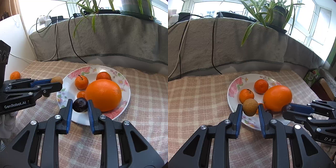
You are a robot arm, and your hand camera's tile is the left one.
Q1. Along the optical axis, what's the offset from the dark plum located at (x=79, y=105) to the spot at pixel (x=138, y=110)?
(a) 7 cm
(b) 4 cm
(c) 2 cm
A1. (b)

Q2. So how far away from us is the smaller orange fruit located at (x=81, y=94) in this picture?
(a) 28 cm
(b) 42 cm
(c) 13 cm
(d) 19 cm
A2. (d)

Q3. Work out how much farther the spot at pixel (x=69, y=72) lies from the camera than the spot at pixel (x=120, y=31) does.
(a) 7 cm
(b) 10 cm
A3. (b)

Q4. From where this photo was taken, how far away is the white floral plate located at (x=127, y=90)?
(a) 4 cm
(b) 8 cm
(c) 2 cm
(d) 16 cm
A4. (d)

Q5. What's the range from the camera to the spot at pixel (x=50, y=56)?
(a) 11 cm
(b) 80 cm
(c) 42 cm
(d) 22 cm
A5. (c)

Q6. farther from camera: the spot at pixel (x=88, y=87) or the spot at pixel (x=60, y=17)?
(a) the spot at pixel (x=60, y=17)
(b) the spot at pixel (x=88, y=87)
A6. (a)

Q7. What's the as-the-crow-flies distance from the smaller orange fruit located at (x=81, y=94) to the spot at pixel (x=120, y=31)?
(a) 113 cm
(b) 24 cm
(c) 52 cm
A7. (b)

